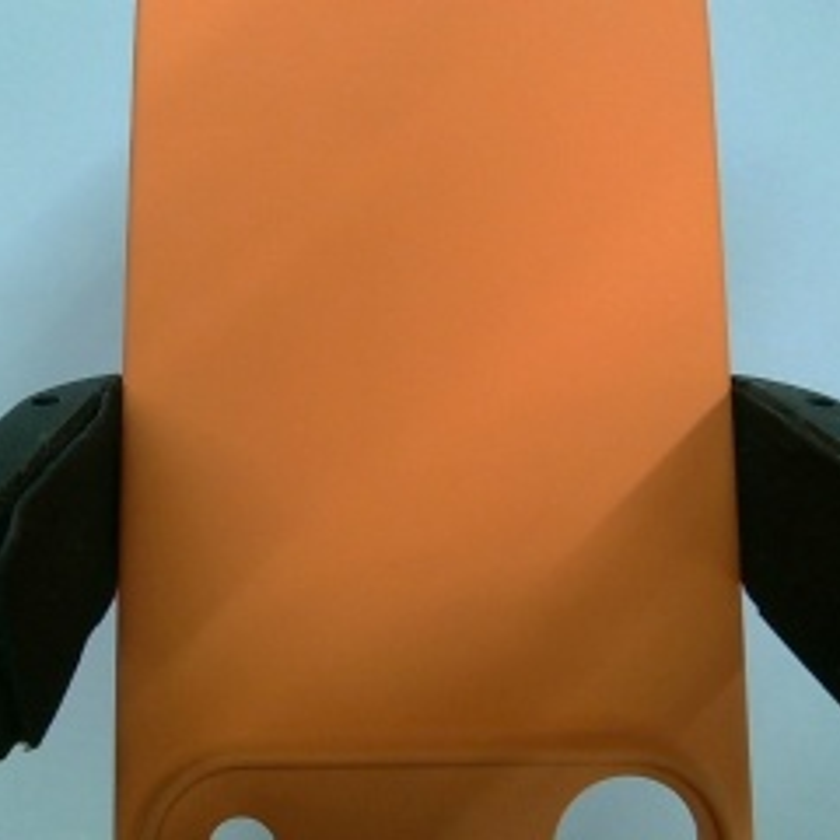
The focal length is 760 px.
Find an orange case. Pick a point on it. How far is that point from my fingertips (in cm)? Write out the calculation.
Where the fingertips would meet: pixel (442, 433), depth ≈ 11.2 cm
Orange case: pixel (432, 589), depth ≈ 8.2 cm
Forward = object depth - fingertip depth = 8.2 - 11.2 = -3.0 cm
Right of the fingertips ≈ -0.4 cm
Down from the fingertips ≈ 1.6 cm
Total distance = √(forward² + right² + down²) = √((-3.0)² + (-0.4)² + 1.6²) = 3.4 cm
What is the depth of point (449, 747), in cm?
8.2
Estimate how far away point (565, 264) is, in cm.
8.6
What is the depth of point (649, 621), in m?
0.084
